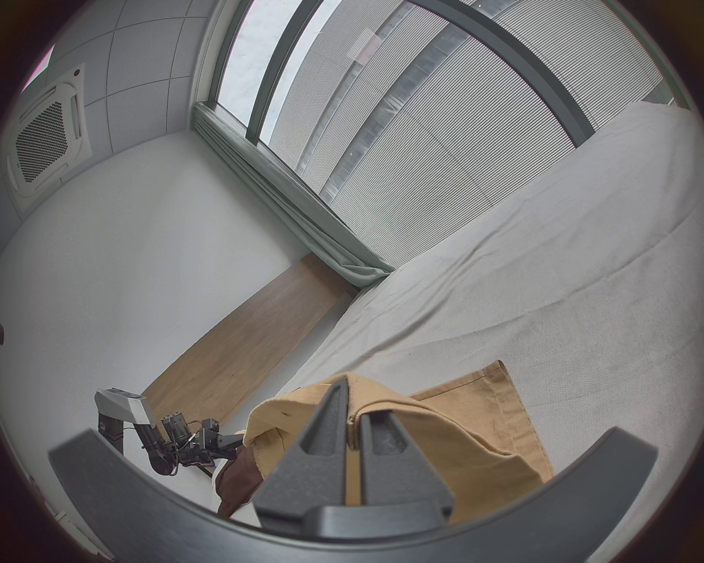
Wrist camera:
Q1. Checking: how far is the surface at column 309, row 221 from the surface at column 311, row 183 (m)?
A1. About 0.285 m

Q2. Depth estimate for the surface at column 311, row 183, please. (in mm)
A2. About 1230 mm

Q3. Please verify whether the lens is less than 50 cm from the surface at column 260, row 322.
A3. No

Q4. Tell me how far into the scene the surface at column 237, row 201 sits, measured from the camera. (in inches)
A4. About 49.6 in

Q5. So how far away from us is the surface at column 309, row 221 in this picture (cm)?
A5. About 122.8 cm

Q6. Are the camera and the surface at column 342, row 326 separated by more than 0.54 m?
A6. Yes

